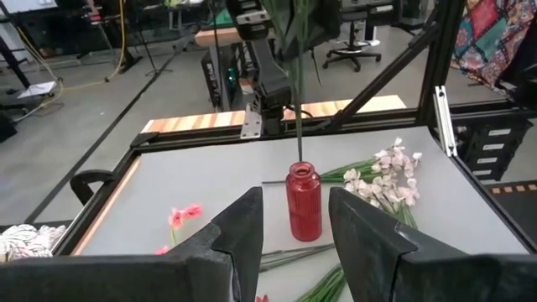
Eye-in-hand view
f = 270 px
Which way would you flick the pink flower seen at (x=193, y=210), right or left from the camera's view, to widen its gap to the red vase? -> left
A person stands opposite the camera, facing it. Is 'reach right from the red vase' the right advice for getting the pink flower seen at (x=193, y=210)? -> yes
